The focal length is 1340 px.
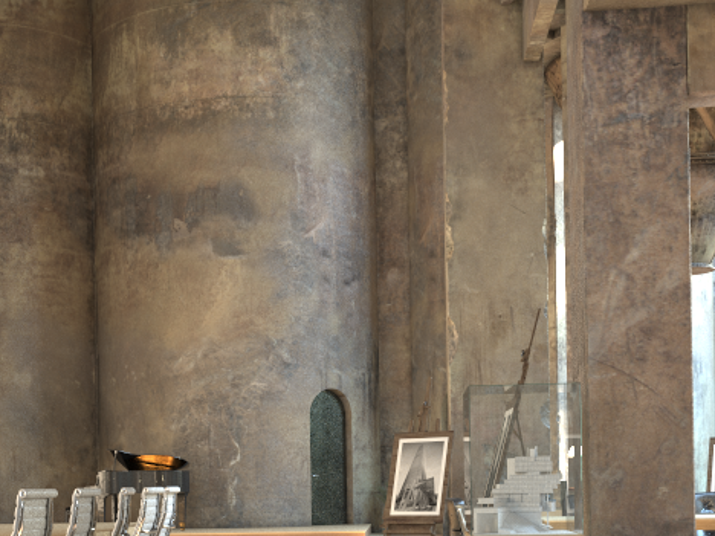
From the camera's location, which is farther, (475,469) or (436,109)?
(475,469)

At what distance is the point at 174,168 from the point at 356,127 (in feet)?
10.8

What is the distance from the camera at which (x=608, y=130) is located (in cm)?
858

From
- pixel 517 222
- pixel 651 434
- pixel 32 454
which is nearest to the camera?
pixel 651 434

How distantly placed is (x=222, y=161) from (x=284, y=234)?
1.57 m

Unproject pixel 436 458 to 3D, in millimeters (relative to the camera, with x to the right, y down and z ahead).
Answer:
(796, 1910, 13538)

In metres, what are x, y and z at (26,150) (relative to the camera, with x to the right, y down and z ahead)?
(-5.68, -2.03, 23.21)

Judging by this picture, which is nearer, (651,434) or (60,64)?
(651,434)

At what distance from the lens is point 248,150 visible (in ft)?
73.8

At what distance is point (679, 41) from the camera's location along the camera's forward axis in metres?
8.64

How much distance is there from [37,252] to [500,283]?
10.4m

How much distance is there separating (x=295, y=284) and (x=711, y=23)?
14.2 metres

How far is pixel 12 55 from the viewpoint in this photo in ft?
76.6

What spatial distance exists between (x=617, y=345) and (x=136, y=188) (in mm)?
15554

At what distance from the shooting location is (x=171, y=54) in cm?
2287

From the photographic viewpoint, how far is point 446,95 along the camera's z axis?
15818mm

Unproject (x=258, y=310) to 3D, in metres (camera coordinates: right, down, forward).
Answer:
(-1.61, 0.69, 22.12)

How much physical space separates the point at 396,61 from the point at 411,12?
0.84 m

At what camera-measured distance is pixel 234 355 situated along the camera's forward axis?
22.0 meters

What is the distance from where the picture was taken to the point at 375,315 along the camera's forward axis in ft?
77.9

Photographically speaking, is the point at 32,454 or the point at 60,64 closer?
the point at 32,454

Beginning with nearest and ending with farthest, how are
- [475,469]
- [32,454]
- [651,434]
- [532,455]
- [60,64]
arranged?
[651,434] → [32,454] → [60,64] → [532,455] → [475,469]

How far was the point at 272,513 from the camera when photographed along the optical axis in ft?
71.0
